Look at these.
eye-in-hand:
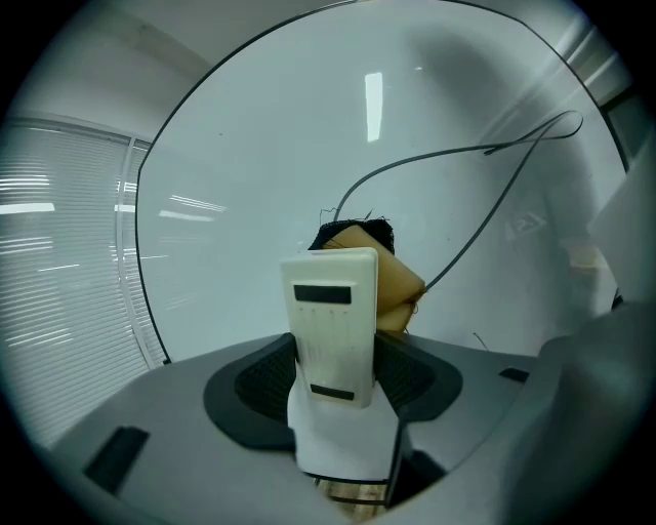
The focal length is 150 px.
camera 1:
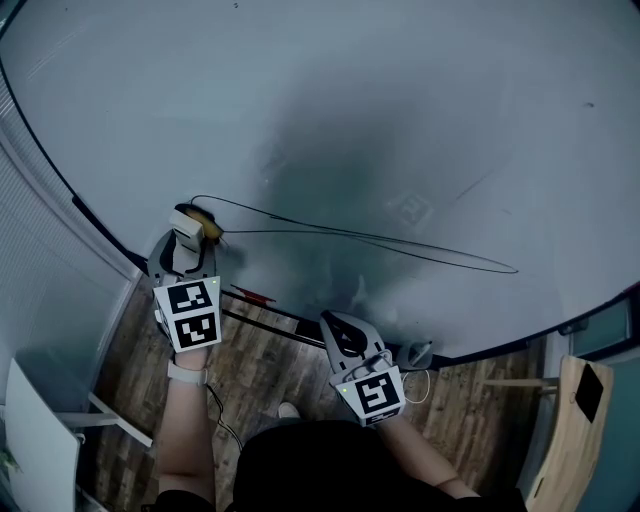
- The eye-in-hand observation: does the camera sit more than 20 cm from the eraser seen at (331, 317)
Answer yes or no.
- No.
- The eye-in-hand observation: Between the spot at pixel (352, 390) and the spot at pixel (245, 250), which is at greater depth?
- Of the two, the spot at pixel (352, 390) and the spot at pixel (245, 250), the farther is the spot at pixel (245, 250).
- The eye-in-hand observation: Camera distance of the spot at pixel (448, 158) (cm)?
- From where the picture was taken, the spot at pixel (448, 158) is about 8.5 cm away.
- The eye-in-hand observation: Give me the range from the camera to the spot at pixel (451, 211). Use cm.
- The spot at pixel (451, 211) has a depth from the camera of 9.0 cm.
